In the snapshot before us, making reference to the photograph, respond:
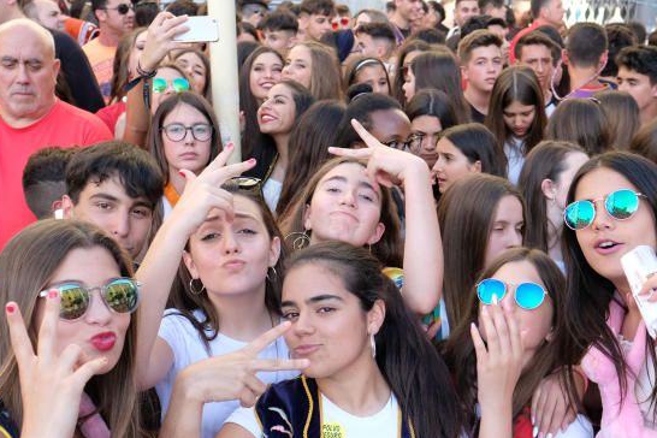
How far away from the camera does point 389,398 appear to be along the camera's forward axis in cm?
220

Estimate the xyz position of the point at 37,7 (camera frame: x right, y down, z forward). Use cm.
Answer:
(-227, -165, 712)

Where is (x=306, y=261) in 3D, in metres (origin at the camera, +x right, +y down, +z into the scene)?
(-0.06, 0.11, 2.25)

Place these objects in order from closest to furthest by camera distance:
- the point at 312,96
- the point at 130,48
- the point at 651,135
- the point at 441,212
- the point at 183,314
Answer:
the point at 183,314 → the point at 441,212 → the point at 651,135 → the point at 312,96 → the point at 130,48

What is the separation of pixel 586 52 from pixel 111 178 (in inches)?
158

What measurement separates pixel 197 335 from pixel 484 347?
35.3 inches

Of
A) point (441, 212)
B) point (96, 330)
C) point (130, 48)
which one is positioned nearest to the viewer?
point (96, 330)

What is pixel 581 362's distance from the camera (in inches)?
84.9

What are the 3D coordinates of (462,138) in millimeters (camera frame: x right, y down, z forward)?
(618, -366, 4034)

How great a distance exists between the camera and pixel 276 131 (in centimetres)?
447

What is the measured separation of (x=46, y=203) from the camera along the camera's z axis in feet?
11.0

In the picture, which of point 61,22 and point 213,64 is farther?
point 61,22

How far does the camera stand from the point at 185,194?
2385 millimetres

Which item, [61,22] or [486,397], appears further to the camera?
[61,22]

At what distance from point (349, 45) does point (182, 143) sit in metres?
5.62

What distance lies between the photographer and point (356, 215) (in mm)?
2925

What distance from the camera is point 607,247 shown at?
2.19 m

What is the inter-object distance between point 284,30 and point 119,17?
135cm

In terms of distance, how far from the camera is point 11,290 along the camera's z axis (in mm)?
1897

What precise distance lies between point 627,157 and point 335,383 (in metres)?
0.96

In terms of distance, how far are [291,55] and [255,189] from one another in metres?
2.83

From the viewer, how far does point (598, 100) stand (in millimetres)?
4594
